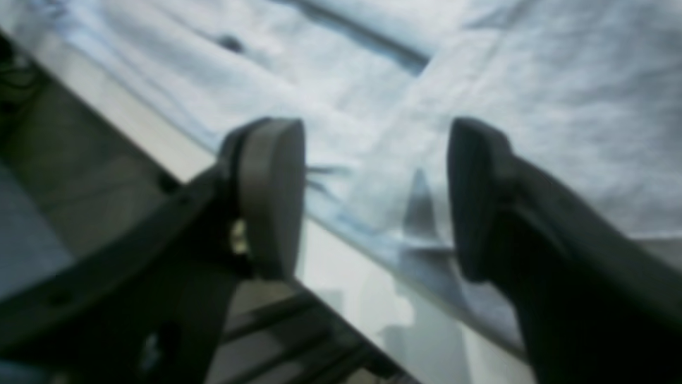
Question: What is the distance between the camera and the cloth at pixel [556, 90]?
Answer: about 5.0 inches

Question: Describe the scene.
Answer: Two dark gripper fingers are held apart over a light blue cloth lying on a white surface. Beyond the edge of the surface, there is a dark, blurry area at the lower left.

Question: the depth at point [96, 164]?
Answer: about 72.3 inches

Question: Distance of point [310, 270] from camera < 3 inches? Yes or no?
Answer: no

Question: Give me the range from the camera to point [367, 320].
Answer: about 7.5 inches

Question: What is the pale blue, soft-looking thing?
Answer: It is a piece of fabric, possibly a garment or towel.

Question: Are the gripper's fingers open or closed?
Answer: Open

